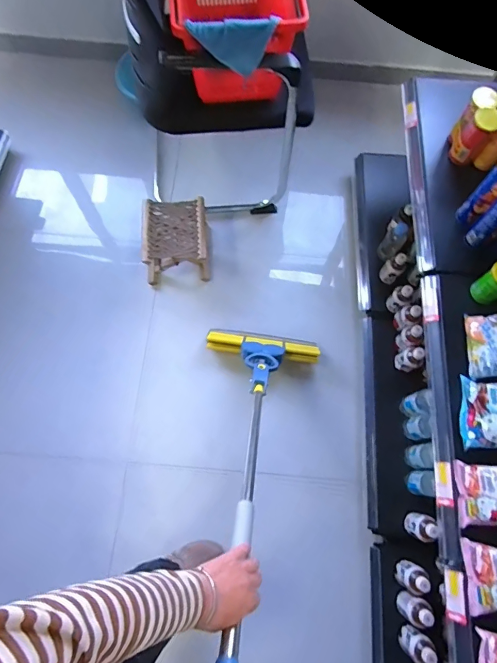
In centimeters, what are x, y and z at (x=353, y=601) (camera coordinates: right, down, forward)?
(30.4, 77.9, 118.9)

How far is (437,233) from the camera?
1152mm

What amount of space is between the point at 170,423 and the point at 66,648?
114.9 centimetres

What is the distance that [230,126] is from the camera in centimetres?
122.1

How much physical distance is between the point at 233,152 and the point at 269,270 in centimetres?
42.1

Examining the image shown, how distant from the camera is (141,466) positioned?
124.6 centimetres

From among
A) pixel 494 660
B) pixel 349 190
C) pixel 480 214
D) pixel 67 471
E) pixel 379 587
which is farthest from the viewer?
pixel 349 190

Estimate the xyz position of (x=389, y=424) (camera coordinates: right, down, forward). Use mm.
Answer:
(444, 291, 1298)

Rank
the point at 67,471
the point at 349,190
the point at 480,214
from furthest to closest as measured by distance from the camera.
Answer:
the point at 349,190
the point at 67,471
the point at 480,214

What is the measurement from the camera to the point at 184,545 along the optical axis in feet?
3.895

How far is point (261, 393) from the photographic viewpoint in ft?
3.547

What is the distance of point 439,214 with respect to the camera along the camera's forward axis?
1177 millimetres

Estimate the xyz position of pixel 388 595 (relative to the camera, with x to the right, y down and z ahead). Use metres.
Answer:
(0.388, 0.731, 1.141)

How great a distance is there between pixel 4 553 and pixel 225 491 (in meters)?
0.742

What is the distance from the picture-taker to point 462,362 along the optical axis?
1.004 m

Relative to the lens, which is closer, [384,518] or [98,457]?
[384,518]

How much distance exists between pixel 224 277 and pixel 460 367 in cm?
80.9

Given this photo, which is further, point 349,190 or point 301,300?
point 349,190

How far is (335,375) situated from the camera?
4.444 ft

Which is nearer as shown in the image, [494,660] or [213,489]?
[494,660]

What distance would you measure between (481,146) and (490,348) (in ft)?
1.883

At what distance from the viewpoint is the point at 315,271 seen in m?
1.518

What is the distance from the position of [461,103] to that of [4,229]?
5.298 ft
